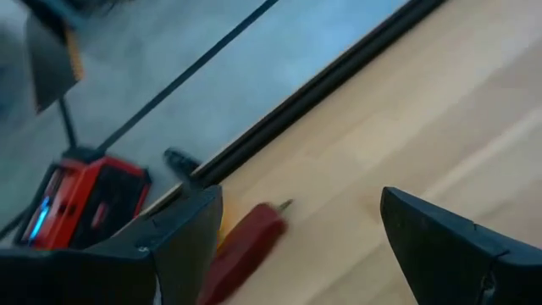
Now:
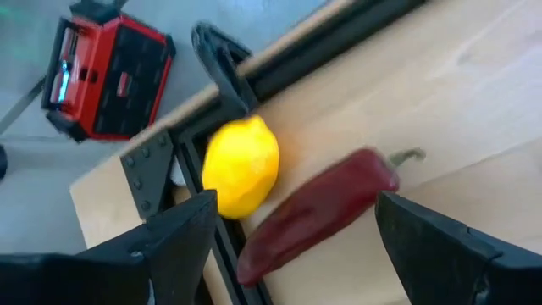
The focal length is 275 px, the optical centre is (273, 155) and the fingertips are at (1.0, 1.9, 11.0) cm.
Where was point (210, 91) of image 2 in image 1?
[173, 189]
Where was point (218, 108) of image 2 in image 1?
[181, 196]
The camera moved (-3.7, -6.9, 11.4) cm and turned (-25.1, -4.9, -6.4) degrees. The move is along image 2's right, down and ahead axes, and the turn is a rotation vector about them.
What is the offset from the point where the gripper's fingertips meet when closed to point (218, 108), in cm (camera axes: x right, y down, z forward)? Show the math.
Same point in image 1: (181, 196)
Lens distortion: small
Corrected for the turn = (181, 196) rotated by (25.1, 4.9, 6.4) degrees = (207, 64)
Disparity in y = 64 - 108 = -44 px
Pixels from centre = 64 - 155 = -91 px
Depth = (focal length * move down - pixels from centre * move ahead) / disparity = (275 * (-6.9) - (-91) * 11.4) / (-44) = (-1897.5 - (-1037.4)) / (-44) = -860.1 / (-44) = 19.5 cm
Right of the camera = (x - centre x) * depth / focal length = (218 - 273) * 19.5 / 275 = -3.9 cm
Down from the camera = (y - centre y) * depth / focal length = (108 - 155) * 19.5 / 275 = -3.3 cm
Offset = (right, down, depth) - fingertips = (-3.9, -3.3, 19.5) - (1.0, 1.9, 11.0) = (-4.9, -5.2, 8.5) cm
If I closed now, would that point be between the fingertips? no
